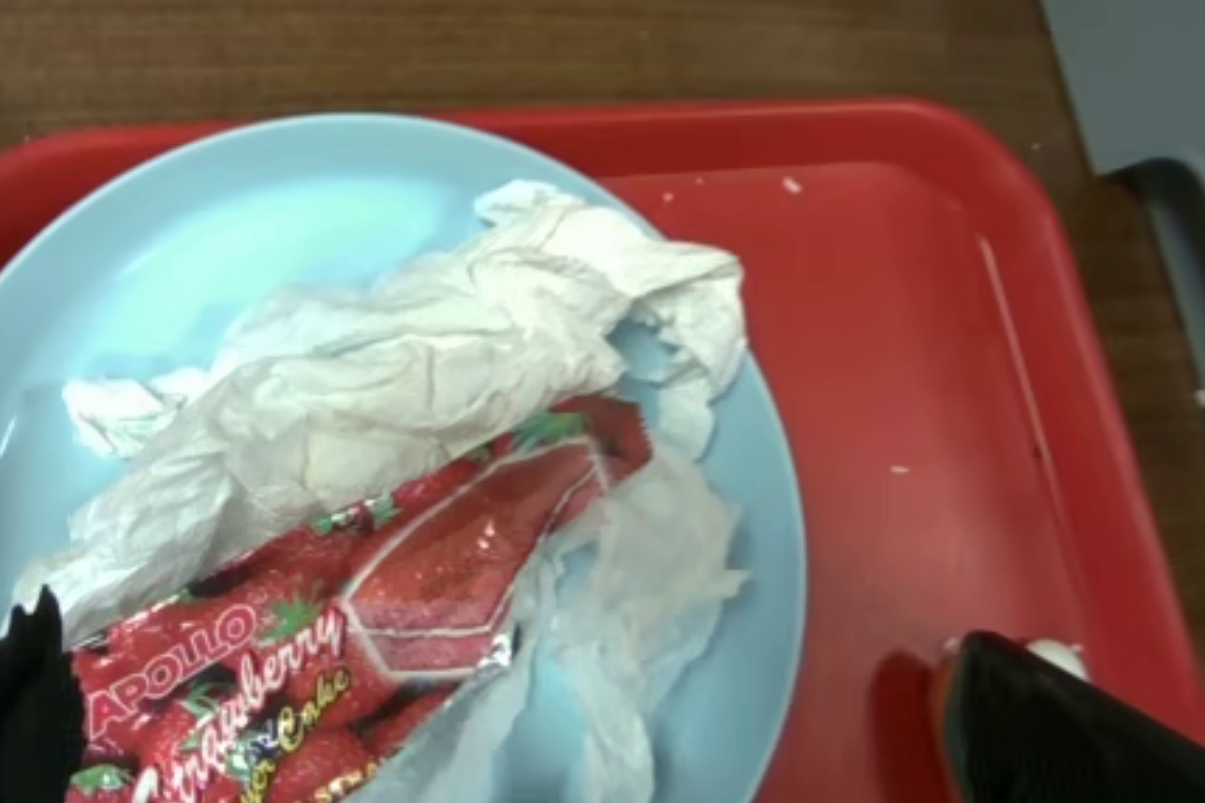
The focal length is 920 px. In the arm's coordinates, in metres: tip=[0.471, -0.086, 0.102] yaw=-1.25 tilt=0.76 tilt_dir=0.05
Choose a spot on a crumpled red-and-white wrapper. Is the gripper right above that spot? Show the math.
Crumpled red-and-white wrapper: pixel (374, 585)
Going straight down, the gripper lands at: (392, 651)
Gap right in the picture ≈ -0.004 m
Gap up in the picture ≈ 0.012 m
Picture right, in the arm's axes = (cos(yaw), sin(yaw)) = (cos(-1.25), sin(-1.25)) = (0.315, -0.949)
Picture up, in the arm's axes = (-sin(yaw), cos(yaw)) = (0.949, 0.315)
Move = gap right · picture right + gap up · picture up = -0.004 · (0.315, -0.949) + 0.012 · (0.949, 0.315) = (0.010, 0.008) m
Goal = tip + move = (0.471, -0.086) + (0.010, 0.008) = (0.481, -0.078) m
Length of the move = √(0.010² + 0.008²) = 0.013 m
Lined up (within 0.02 m)? 0.013 < 0.02, so yes
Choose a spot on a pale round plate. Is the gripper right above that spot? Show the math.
Pale round plate: pixel (178, 273)
Going straight down, the gripper lands at: (392, 651)
Gap right in the picture ≈ -0.048 m
Gap up in the picture ≈ 0.076 m
Picture right, in the arm's axes = (cos(yaw), sin(yaw)) = (cos(-1.25), sin(-1.25)) = (0.315, -0.949)
Picture up, in the arm's axes = (-sin(yaw), cos(yaw)) = (0.949, 0.315)
Move = gap right · picture right + gap up · picture up = -0.048 · (0.315, -0.949) + 0.076 · (0.949, 0.315) = (0.057, 0.069) m
Goal = tip + move = (0.471, -0.086) + (0.057, 0.069) = (0.528, -0.017) m
Length of the move = √(0.057² + 0.069²) = 0.089 m
Lined up (within 0.02 m)? 0.089 ≥ 0.02, so no
